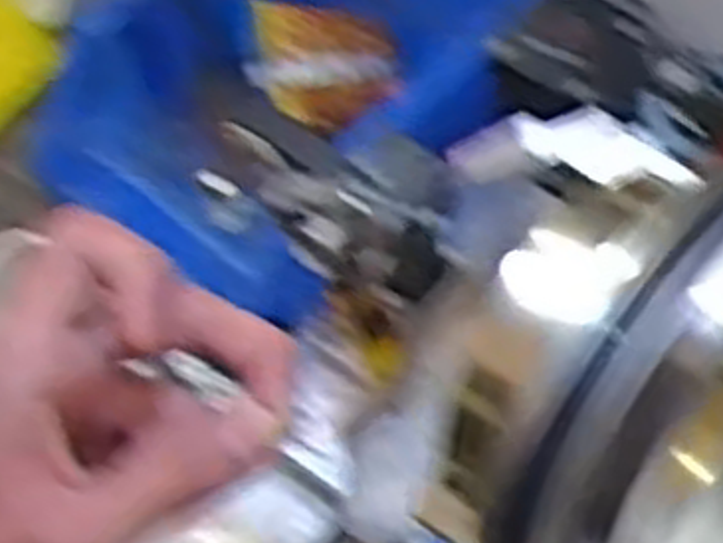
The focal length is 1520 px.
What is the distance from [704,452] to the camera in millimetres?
395

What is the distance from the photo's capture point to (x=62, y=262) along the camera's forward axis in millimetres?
395

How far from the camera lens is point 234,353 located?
0.41m

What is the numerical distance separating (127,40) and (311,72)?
71 mm

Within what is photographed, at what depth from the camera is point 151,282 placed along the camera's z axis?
40.1cm

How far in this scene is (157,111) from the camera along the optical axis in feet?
1.97

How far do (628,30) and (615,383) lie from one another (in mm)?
204

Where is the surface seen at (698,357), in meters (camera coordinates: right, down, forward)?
(0.074, 0.019, 0.331)

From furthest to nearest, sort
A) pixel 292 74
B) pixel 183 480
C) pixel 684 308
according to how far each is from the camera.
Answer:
pixel 292 74 > pixel 183 480 > pixel 684 308

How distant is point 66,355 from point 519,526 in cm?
12.5

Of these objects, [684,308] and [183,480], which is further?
[183,480]

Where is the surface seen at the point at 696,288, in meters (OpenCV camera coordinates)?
(0.073, 0.004, 0.328)

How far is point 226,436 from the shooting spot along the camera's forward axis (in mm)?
394

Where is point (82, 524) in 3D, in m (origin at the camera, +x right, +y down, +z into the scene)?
(-0.068, 0.062, 0.377)

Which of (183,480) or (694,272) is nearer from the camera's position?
(694,272)

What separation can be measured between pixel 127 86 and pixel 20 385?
23.6cm

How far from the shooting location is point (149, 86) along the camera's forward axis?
59.6 centimetres

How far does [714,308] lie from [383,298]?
0.18 m

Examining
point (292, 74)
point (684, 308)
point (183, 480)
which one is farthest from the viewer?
point (292, 74)

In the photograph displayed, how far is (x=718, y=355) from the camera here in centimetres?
33.0

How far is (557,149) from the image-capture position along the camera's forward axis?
39.4 centimetres
